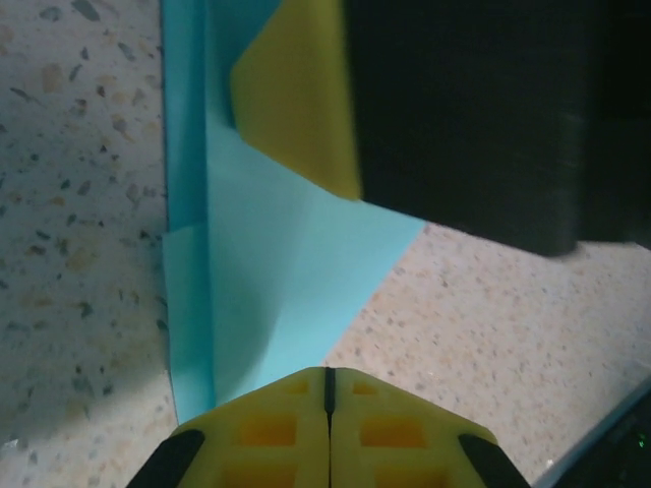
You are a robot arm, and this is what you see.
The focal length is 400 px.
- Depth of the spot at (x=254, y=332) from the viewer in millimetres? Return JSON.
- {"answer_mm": 112}
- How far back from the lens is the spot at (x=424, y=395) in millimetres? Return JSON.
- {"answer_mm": 167}
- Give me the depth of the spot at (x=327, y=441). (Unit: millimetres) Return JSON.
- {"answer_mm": 62}
